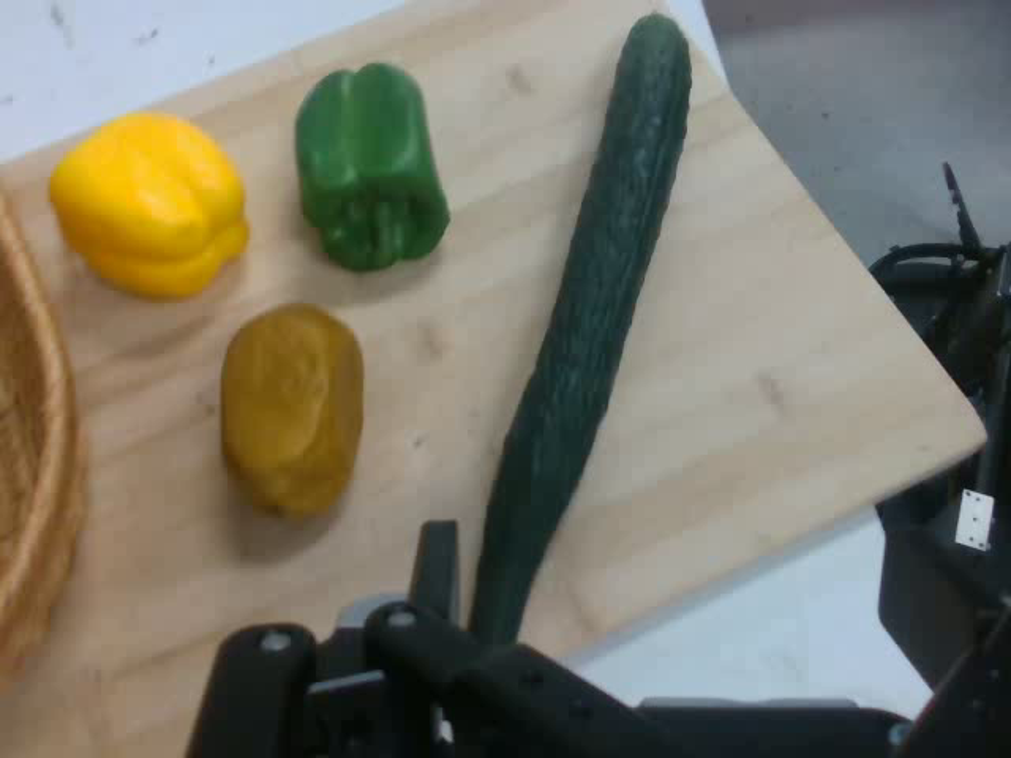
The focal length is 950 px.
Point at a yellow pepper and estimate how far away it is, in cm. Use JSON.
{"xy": [146, 196], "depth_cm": 40.1}
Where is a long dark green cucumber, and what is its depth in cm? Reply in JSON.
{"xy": [548, 441], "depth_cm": 37.8}
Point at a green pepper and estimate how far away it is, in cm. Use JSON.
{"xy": [373, 198], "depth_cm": 41.8}
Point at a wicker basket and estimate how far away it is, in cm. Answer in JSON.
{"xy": [37, 390], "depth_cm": 40.0}
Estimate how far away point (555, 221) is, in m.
0.462
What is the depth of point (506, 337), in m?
0.436
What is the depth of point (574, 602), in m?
0.382
